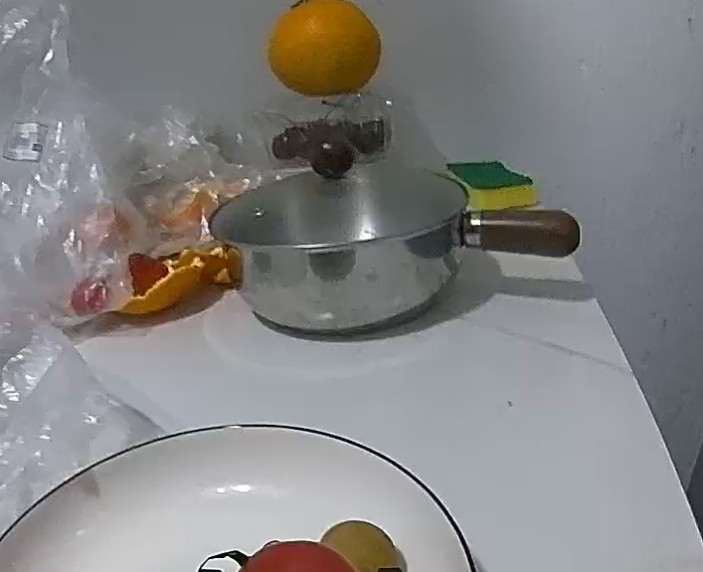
Q1. How big is the depth gap between the spot at pixel (120, 497) and the spot at pixel (4, 570)? Report lengths in inches. Just the number.
A1. 1.7

Q2. How big is the depth gap between the spot at pixel (558, 24) and the spot at pixel (591, 314)? Report lengths in inches. Just the number.
A2. 7.6

Q3. How big is the depth gap between the spot at pixel (582, 71) and the spot at pixel (485, 294)? Report lengths in inches. Just the number.
A3. 6.9

Q4. how far apart the spot at pixel (120, 497) and the spot at pixel (582, 71)
Report lengths in inches. Just the number.
A4. 22.9

Q5. What distance is the spot at pixel (70, 316) from the camera at? Report lengths in inches. Just the number.
A5. 15.9

Q6. How long would a straight line from the spot at pixel (485, 294) to the spot at pixel (558, 24) be? Report lengths in inches. Just the number.
A6. 13.6

